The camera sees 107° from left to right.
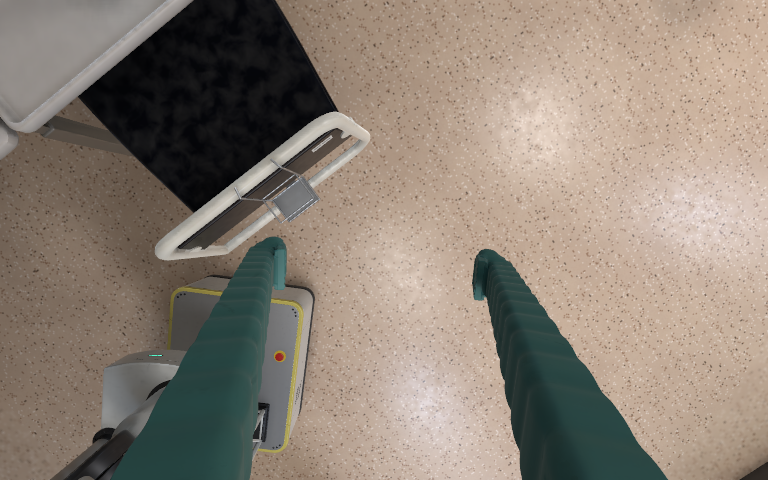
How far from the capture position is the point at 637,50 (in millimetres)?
1315

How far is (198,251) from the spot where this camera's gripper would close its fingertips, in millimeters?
563

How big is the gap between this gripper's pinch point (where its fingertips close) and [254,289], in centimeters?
16.1

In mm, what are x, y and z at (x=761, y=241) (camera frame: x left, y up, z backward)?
(-1872, -7, -1425)

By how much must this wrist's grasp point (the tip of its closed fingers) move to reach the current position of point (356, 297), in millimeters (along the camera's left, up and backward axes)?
(132, -257, -1113)

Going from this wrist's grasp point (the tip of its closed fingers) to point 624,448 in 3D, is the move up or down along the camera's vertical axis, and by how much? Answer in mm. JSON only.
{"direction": "down", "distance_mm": 22}

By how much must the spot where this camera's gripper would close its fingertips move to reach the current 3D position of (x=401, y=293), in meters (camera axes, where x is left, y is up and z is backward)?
(-0.090, -0.238, -1.116)

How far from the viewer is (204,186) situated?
77.1 centimetres

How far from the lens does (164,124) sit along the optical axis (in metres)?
0.749

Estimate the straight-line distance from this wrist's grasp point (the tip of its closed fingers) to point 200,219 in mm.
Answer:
388

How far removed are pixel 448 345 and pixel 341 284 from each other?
622mm

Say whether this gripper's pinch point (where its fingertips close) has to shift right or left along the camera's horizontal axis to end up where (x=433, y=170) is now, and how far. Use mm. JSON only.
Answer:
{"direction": "right", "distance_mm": 237}

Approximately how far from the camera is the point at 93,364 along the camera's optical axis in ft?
4.679

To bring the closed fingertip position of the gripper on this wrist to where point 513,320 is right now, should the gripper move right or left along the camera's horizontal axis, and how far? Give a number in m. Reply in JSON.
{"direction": "right", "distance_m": 0.066}

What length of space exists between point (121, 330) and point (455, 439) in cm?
177.2

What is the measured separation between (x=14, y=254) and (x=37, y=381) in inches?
25.19

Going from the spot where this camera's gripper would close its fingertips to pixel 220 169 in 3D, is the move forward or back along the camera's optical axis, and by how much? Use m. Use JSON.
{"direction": "forward", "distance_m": 0.463}

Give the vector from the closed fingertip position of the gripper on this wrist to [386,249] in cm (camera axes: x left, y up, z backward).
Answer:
(-1.5, -2.0, -109.0)

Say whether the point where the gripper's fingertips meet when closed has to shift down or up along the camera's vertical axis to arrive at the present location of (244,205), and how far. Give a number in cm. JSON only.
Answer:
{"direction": "up", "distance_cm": 9.9}

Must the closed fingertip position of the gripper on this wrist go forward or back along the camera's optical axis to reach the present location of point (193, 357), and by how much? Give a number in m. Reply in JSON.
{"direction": "back", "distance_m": 0.211}
